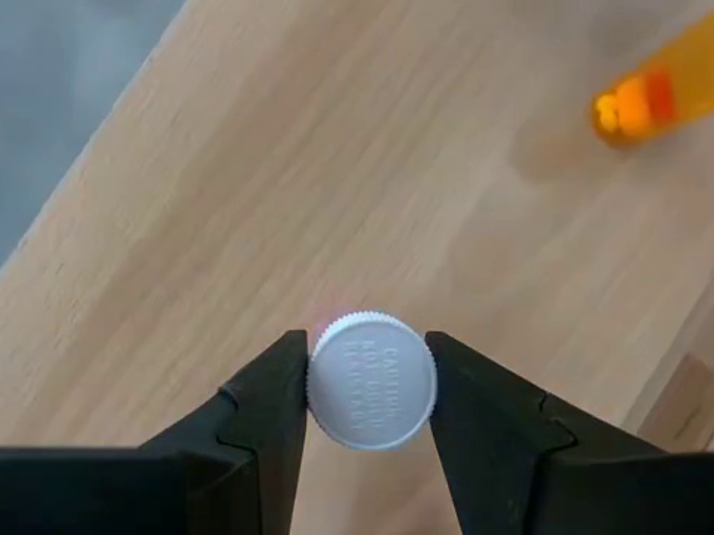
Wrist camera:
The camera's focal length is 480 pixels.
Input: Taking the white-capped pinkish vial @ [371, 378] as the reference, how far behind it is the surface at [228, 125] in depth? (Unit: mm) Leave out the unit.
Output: 62
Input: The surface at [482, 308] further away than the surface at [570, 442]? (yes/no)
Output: Yes
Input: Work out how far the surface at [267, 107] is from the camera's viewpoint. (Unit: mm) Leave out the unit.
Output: 156
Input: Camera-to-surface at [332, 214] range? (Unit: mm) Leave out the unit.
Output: 157
